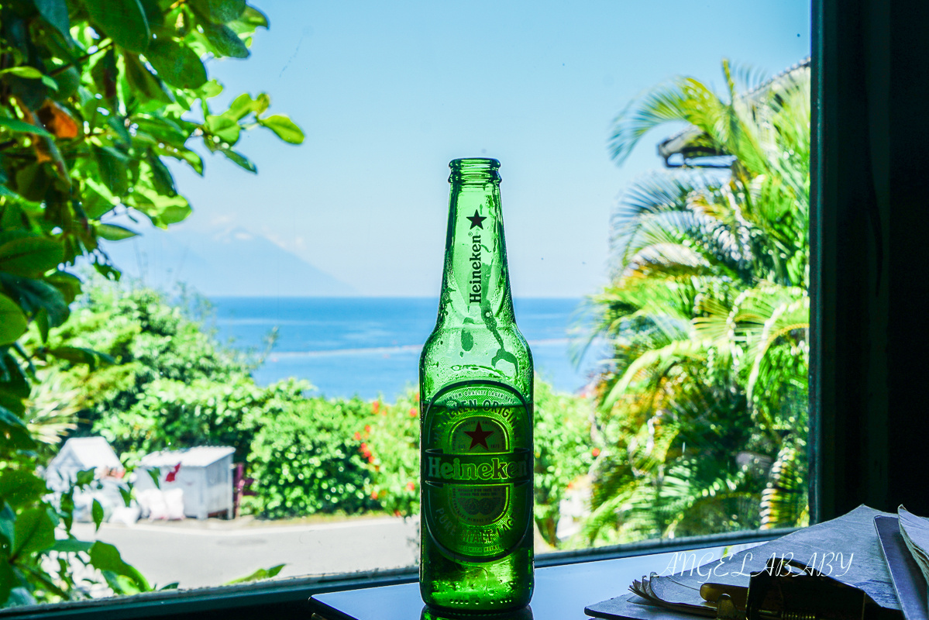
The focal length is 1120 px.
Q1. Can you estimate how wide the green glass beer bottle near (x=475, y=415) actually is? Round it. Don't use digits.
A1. six centimetres

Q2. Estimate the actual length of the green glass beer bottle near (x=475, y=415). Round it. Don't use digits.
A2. twenty-three centimetres

